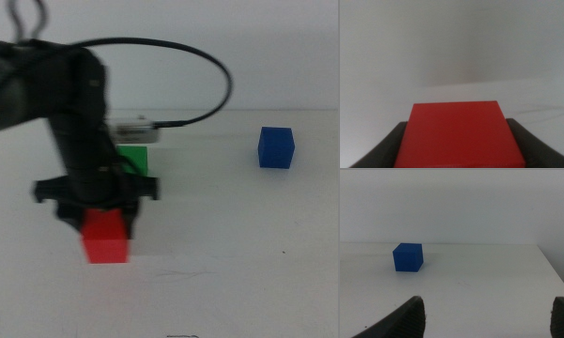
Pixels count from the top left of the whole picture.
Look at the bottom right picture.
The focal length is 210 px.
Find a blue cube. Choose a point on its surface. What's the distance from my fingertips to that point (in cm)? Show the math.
Where the fingertips would meet: at (488, 312), depth: about 11.9 cm
Blue cube: at (408, 257), depth: about 48.1 cm
Forward = object depth - fingertip depth = 48.1 - 11.9 = 36.2 cm
Right of the fingertips: about -15.8 cm
Down from the fingertips: about -2.7 cm
Straight-line distance = sqrt(forward^2 + right^2 + down^2) = sqrt(36.2^2 + (-15.8)^2 + (-2.7)^2) = 39.6 cm
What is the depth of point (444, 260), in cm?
55.9
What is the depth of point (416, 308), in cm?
10.2
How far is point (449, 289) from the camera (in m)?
0.44
